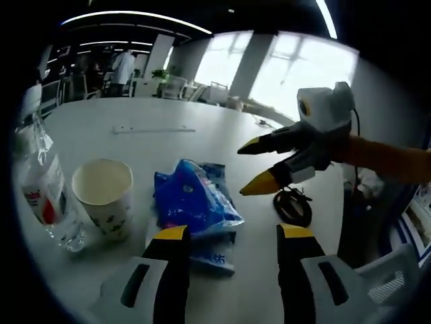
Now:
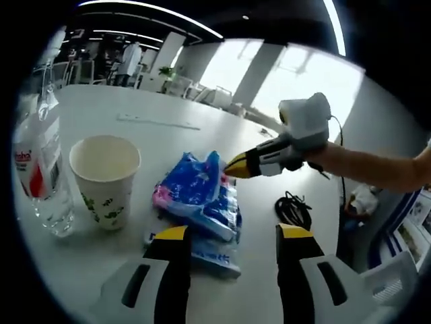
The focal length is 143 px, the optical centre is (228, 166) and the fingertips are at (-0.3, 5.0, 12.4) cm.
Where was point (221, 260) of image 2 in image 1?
[217, 260]
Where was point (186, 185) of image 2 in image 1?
[182, 195]
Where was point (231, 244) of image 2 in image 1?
[227, 243]
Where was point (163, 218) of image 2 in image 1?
[162, 225]
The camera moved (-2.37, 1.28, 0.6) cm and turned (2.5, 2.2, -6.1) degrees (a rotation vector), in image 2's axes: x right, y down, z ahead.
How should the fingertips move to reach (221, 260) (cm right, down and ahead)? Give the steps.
In image 1: (217, 260)
Lens distortion: too large to triangulate
Estimated depth ≈ 13.0 cm
Right of the camera ≈ -0.7 cm
Down from the camera ≈ 10.1 cm
Offset = (right, down, depth) − fingertips = (-0.7, 10.1, 13.0) − (-0.3, 5.0, 12.4) = (-0.4, 5.1, 0.6) cm
Between the fingers? no
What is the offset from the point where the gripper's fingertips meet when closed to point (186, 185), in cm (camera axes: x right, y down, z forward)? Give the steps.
In image 1: (182, 195)
Lens distortion: too large to triangulate
Estimated depth ≈ 18.4 cm
Right of the camera ≈ -5.6 cm
Down from the camera ≈ 2.6 cm
Offset = (right, down, depth) − fingertips = (-5.6, 2.6, 18.4) − (-0.3, 5.0, 12.4) = (-5.3, -2.4, 6.0) cm
Between the fingers? no
